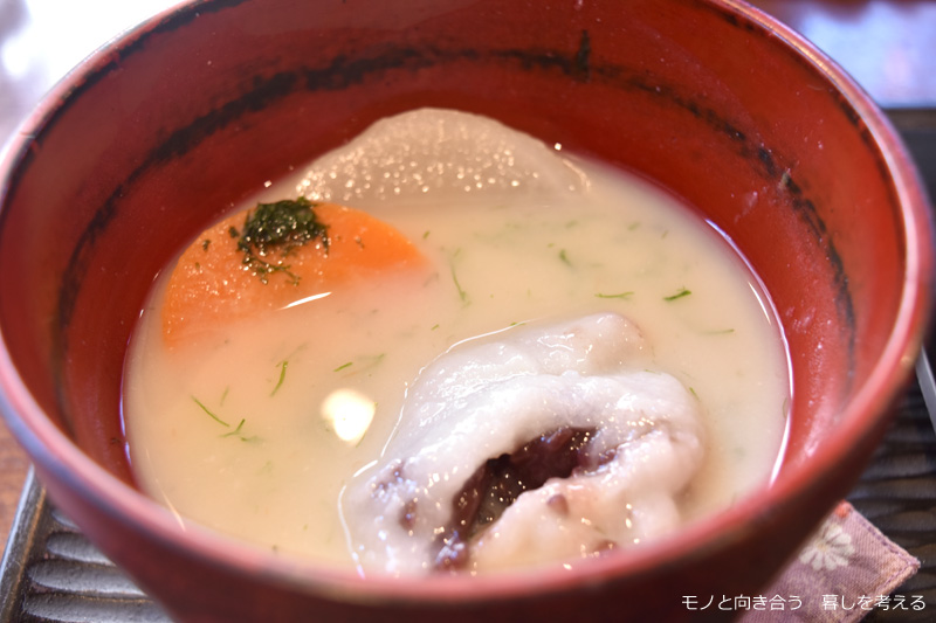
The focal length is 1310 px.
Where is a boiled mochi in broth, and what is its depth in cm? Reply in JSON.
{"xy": [513, 415], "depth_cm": 16.7}
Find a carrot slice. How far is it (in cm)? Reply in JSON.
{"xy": [289, 278], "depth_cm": 19.4}
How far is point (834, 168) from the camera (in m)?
0.175
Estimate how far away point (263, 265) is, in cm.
19.4
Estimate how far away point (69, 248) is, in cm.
17.5
